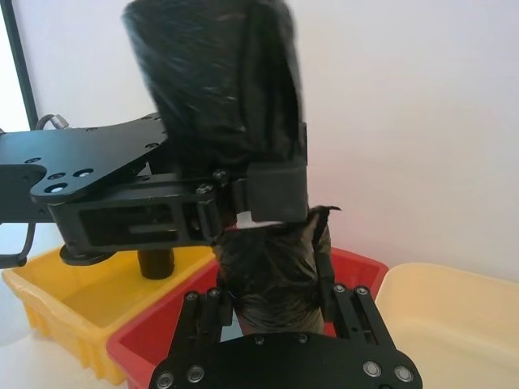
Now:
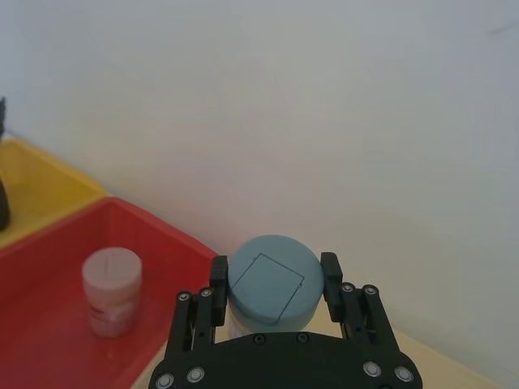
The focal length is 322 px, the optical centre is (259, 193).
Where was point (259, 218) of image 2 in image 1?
[396, 225]
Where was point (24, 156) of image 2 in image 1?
hidden
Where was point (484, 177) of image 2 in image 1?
out of view
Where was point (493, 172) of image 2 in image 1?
out of view
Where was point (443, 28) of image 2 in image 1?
out of view
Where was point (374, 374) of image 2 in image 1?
on the gripper
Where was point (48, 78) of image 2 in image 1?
hidden
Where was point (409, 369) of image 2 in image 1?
on the gripper
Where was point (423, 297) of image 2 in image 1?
out of view
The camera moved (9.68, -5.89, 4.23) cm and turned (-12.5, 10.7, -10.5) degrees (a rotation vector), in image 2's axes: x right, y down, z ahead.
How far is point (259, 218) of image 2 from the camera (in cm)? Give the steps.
In image 1: (396, 225)
Lens distortion: small
Corrected for the turn = (396, 225) rotated by (12.5, -10.7, 10.5) degrees = (328, 173)
Shift in x = 328 - 259 = 69 px
Pixels from centre = 328 - 259 = 69 px
Depth = (focal length × move right - pixels from centre × move ahead) / shift = (322 × 9.68 - 69 × 4.23) / 69 = (3116.96 - 291.87) / 69 = 2825.09 / 69 = 40.9 cm
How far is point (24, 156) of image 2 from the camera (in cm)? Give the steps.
In image 1: hidden, so can't triangulate
Depth by eye ≈ 42.7 cm
